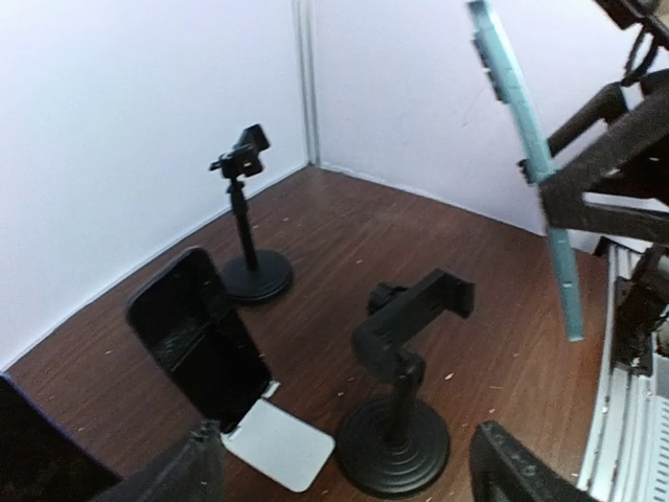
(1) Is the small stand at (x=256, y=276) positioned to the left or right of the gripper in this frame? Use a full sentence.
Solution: From the hand's current position, the small stand at (x=256, y=276) is to the left.
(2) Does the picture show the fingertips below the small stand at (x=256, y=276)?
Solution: Yes.
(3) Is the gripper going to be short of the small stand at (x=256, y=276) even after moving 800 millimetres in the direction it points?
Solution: No
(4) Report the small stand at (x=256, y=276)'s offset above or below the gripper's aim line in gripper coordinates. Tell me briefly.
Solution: It's 139 millimetres down.
